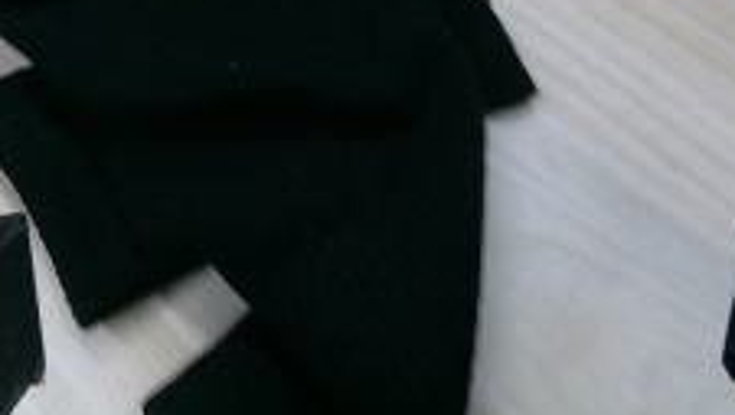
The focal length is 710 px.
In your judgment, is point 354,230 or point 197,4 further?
point 197,4

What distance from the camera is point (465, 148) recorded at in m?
0.17

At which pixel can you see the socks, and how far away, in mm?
[249,80], 177 mm

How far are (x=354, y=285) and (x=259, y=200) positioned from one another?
31mm

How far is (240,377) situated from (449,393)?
0.05 meters

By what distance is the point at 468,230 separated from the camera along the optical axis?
0.17 m

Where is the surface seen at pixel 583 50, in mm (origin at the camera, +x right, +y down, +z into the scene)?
(55, -41, 187)

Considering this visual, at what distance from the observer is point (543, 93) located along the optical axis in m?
0.18

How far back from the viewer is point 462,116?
17.7 cm

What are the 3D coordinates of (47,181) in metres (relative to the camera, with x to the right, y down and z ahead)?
(-0.080, -0.007, 0.172)

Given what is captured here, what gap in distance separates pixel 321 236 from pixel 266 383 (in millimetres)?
35

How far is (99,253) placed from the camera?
0.547 ft

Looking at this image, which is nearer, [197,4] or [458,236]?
[458,236]

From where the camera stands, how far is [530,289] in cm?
16.6

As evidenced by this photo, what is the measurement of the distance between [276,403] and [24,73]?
10.9 cm

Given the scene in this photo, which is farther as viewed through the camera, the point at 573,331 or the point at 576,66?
the point at 576,66

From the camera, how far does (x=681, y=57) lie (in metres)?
0.19

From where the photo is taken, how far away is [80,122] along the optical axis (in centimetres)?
17.7
